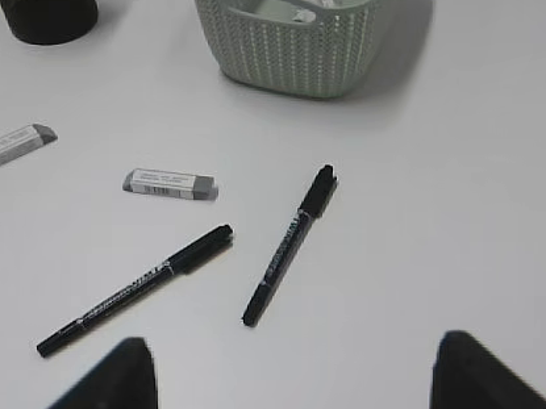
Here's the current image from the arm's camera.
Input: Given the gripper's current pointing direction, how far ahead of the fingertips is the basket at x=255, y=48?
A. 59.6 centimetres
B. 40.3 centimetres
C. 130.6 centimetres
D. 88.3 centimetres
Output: B
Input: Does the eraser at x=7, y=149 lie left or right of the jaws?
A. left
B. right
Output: A
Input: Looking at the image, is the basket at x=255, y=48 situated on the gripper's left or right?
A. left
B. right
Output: A
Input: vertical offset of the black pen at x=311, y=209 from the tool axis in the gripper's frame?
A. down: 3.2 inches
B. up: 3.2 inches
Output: A
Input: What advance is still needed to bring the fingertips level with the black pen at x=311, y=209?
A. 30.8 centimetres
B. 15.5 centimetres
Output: A
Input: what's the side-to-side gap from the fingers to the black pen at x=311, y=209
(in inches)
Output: Right: 0.6 inches.
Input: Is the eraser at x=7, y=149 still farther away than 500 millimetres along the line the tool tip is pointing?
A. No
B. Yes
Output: A
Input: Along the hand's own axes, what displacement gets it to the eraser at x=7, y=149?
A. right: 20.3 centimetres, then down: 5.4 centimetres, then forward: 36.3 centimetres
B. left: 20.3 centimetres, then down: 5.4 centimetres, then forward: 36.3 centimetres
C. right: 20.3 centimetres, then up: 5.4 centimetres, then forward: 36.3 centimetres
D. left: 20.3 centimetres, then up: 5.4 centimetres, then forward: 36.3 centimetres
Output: B
